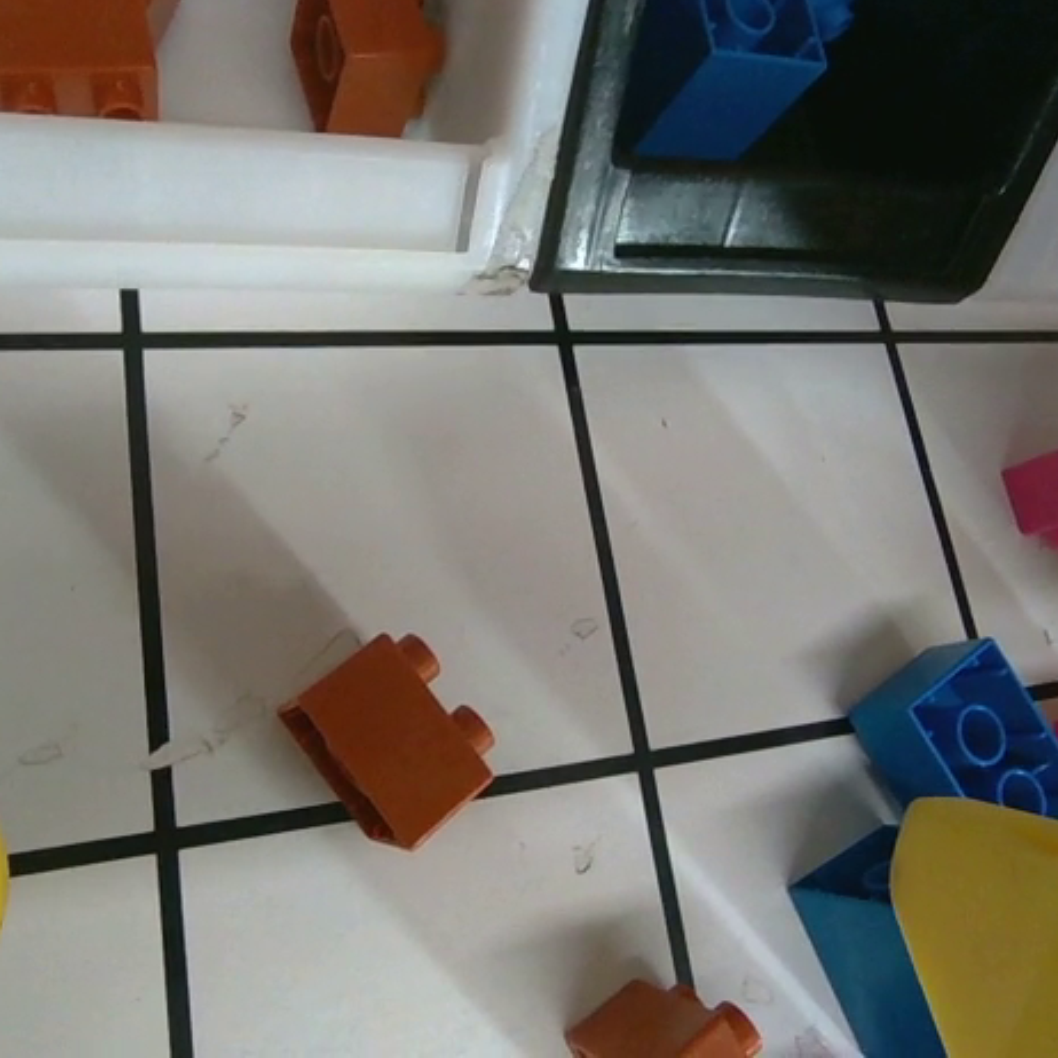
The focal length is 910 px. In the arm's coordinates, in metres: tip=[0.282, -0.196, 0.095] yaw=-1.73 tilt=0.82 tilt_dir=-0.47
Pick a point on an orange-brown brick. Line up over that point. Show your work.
Orange-brown brick: pixel (388, 745)
Spot straight below the gripper: (301, 824)
Error right in the image ≈ 0.009 m
Error up in the image ≈ 0.014 m
Image right, in the arm's axes = (cos(yaw), sin(yaw)) = (cos(-1.73), sin(-1.73)) = (-0.159, -0.987)
Image up, in the arm's axes = (-sin(yaw), cos(yaw)) = (0.987, -0.159)
Move = error right * image right + error up * image up = 0.009 * (-0.159, -0.987) + 0.014 * (0.987, -0.159) = (0.012, -0.011) m
Goal = tip + move = (0.282, -0.196) + (0.012, -0.011) = (0.294, -0.207) m
Length of the move = sqrt(0.012^2 + (-0.011)^2) = 0.016 m
Lined up before moving (within 0.02 m)? 0.016 < 0.02, so yes
